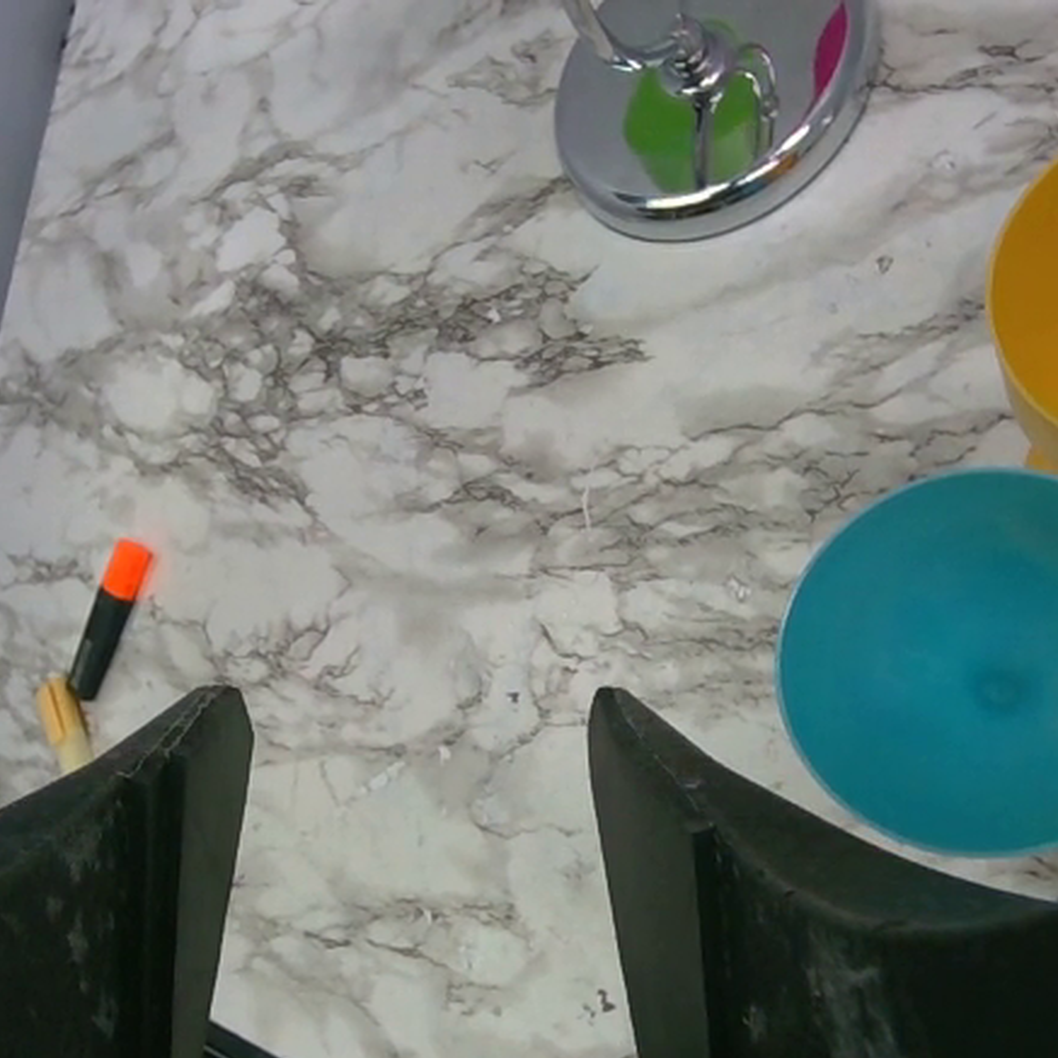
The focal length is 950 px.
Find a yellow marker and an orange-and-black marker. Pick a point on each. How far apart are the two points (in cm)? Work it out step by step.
Yellow marker: at (59, 708), depth ≈ 60.9 cm
Orange-and-black marker: at (129, 562), depth ≈ 59.4 cm
Gap across the image ≈ 10.6 cm
Depth gap = 60.9 − 59.4 = 1.5 cm
Straight-line distance = √(gap across the image² + depth gap²) = √(10.6² + 1.5²) = 10.7 cm
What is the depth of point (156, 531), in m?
0.61
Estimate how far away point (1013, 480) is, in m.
0.20
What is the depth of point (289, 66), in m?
0.61
